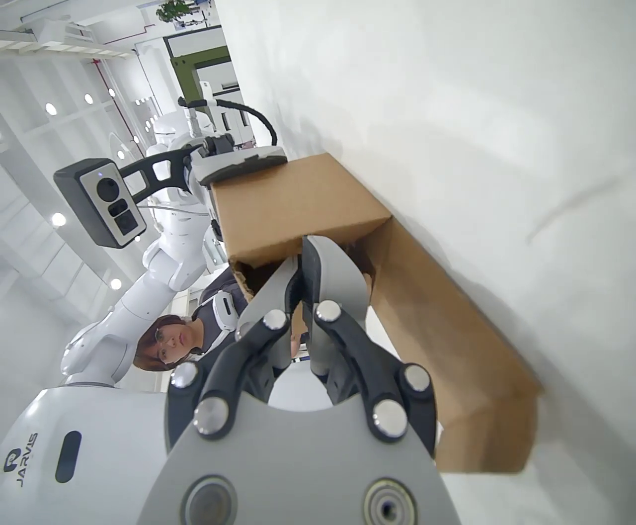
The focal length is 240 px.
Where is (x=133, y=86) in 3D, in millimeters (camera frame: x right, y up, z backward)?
(-4454, 4055, -5650)

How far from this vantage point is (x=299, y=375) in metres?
0.464

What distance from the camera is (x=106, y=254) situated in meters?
4.729

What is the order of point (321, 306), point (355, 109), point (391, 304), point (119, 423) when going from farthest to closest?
point (119, 423)
point (391, 304)
point (355, 109)
point (321, 306)

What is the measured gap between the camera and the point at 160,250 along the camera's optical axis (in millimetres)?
478

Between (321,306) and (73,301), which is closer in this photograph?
(321,306)

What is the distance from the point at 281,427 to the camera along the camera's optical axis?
53 mm

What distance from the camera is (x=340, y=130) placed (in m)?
0.130

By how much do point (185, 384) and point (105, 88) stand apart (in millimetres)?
8492

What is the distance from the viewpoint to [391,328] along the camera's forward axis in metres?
0.137

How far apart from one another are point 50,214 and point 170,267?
211.69 inches

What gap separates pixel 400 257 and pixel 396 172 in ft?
0.131

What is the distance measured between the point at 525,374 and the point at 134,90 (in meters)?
8.267

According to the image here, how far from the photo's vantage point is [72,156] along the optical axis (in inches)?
173.79

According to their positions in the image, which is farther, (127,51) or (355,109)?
(127,51)

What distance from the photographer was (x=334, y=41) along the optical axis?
0.101 metres

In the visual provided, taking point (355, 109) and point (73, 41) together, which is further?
point (73, 41)

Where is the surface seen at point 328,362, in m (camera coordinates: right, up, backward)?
(0.006, -0.041, -0.084)

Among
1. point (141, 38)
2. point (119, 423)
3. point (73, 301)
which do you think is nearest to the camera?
point (119, 423)

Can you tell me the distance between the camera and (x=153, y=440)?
34.8cm

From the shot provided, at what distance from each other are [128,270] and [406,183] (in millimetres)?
6612

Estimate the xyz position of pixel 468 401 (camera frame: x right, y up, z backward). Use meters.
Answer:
(0.063, -0.061, -0.088)

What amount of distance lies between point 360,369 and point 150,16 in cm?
756.1
